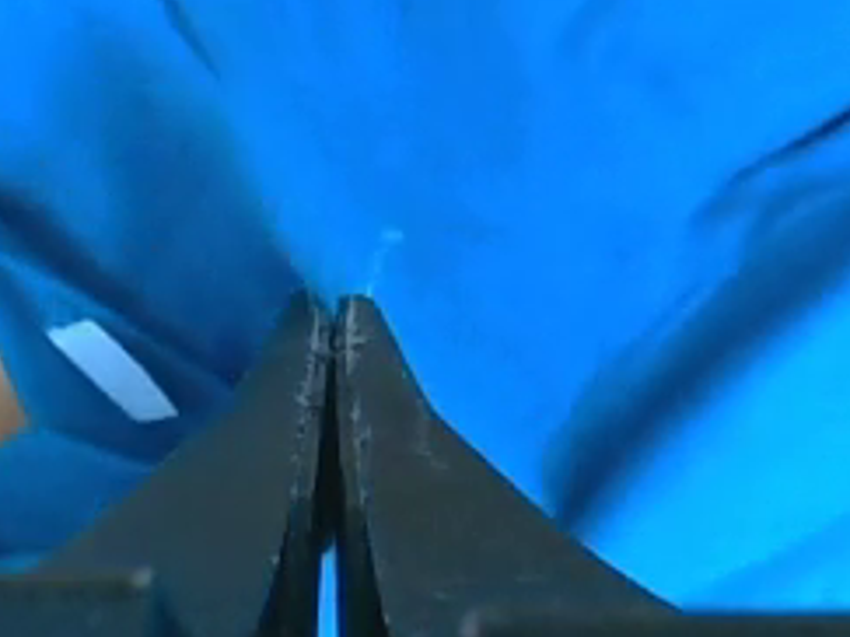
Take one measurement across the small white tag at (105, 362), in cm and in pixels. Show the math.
Real size ≈ 2.5 cm
Edge pixels: (69, 326), (161, 418)
Size in the image = sqrt((161 - 69)^2 + (418 - 326)^2) = 130 px
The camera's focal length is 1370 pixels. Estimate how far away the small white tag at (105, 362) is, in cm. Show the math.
Depth = focal length * real size / size in the image = 1370 * 2.5 / 130 = 26.3 cm
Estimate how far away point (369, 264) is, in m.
0.258
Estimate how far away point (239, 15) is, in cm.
25.0
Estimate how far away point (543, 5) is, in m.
0.254
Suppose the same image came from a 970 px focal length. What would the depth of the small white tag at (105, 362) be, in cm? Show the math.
Depth = focal length * real size / size in the image = 970 * 2.5 / 130 = 18.7 cm
